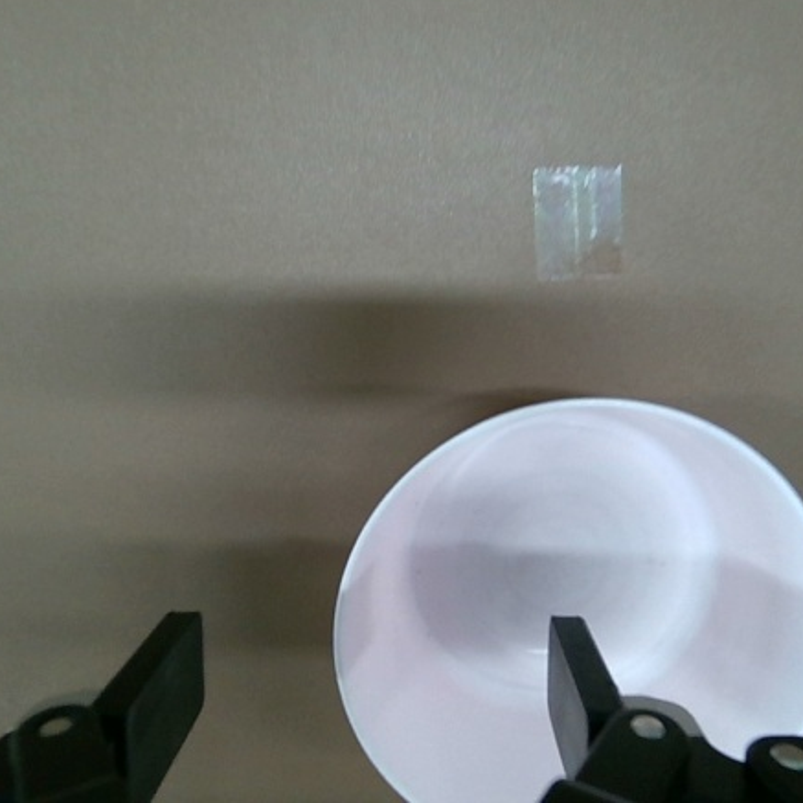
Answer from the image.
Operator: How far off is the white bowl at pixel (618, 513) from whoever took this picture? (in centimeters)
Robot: 20.7
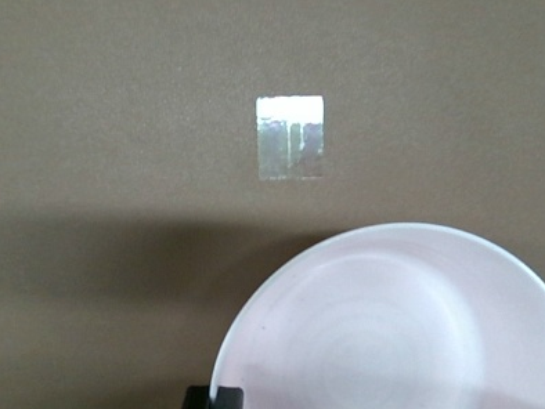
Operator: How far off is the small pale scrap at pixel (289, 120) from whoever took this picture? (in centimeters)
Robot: 19.5
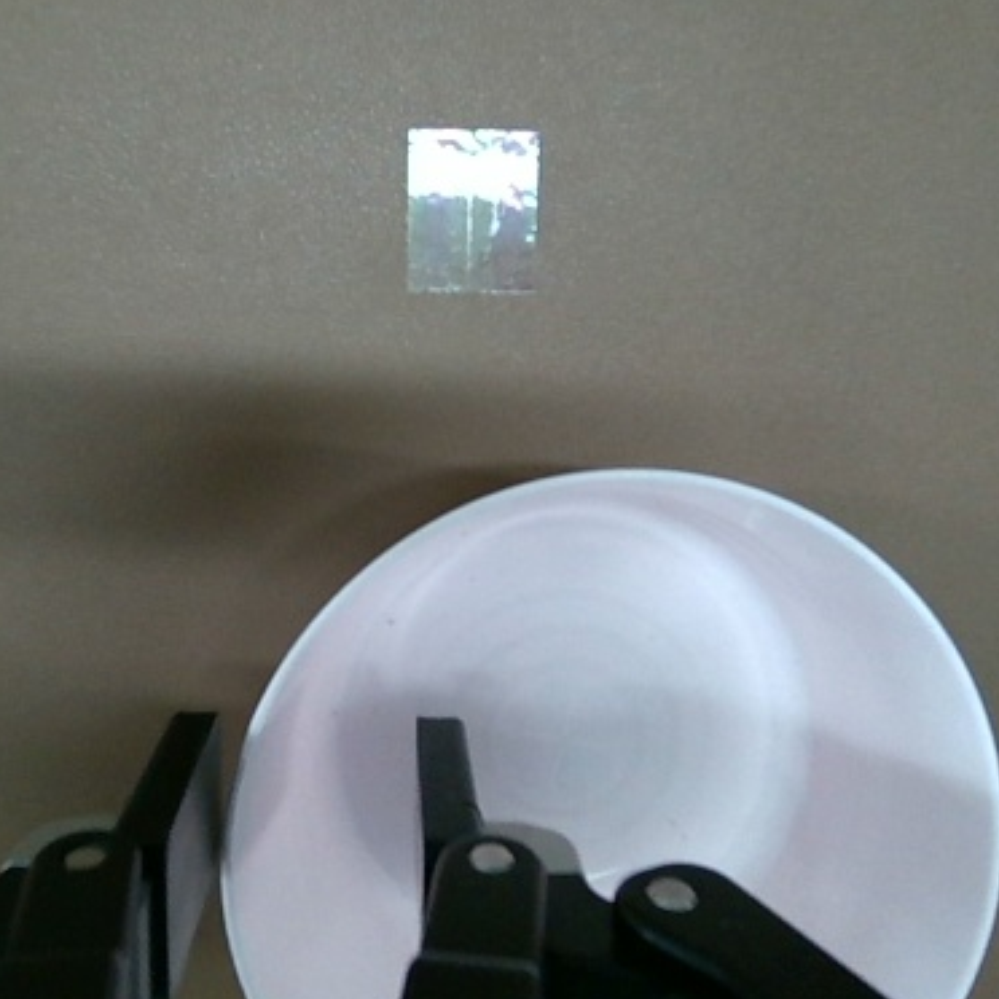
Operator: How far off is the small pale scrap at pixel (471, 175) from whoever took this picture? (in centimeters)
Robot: 19.2
